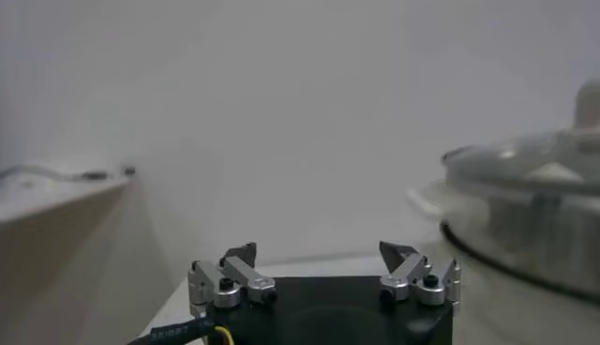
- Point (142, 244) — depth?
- Around 24.7 inches.
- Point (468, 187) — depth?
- Around 9.9 inches.
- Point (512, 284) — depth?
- Around 8.5 inches.
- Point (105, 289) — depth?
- Around 25.1 inches.
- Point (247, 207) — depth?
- Around 24.3 inches.
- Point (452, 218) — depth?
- Around 9.5 inches.
